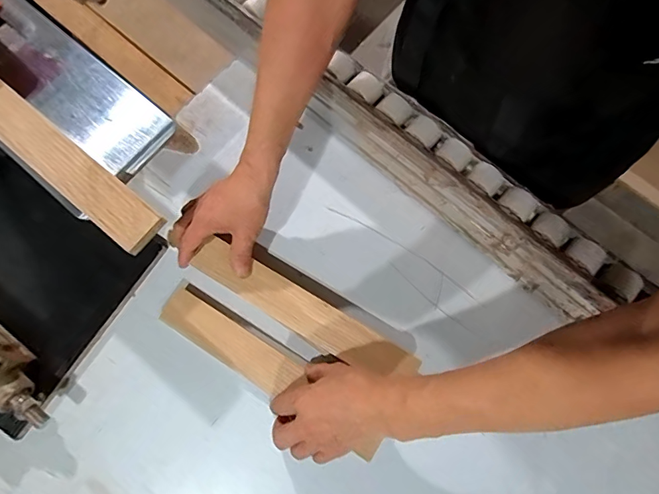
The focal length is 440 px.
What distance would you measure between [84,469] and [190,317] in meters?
0.20

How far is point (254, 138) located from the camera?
0.45 metres

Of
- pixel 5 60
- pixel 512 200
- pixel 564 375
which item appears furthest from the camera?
pixel 5 60

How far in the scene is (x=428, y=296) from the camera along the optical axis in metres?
0.55

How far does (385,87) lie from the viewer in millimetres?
482

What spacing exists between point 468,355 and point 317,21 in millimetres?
404

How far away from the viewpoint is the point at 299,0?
0.38m

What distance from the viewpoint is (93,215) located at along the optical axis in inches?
16.99

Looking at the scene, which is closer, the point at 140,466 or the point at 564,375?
the point at 564,375

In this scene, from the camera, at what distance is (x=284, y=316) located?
1.693 ft

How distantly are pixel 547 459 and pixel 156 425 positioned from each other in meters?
0.46

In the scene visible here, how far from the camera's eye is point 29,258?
1.899ft

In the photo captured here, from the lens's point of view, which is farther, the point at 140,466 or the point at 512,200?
the point at 140,466

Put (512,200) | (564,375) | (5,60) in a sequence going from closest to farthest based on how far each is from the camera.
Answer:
(564,375)
(512,200)
(5,60)

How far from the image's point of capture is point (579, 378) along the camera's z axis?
0.32 metres

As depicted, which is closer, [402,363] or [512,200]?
[512,200]

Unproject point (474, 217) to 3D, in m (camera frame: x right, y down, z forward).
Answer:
(0.166, -0.034, 0.494)

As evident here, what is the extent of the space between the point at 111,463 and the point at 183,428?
0.285ft

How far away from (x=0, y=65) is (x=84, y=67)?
8.6 centimetres

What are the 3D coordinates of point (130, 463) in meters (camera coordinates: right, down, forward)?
(-0.226, 0.247, 0.511)

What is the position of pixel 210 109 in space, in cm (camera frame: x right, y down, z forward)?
(-16.6, -19.4, 61.4)

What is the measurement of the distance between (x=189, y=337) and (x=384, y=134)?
0.33 m

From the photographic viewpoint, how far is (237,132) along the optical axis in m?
0.61
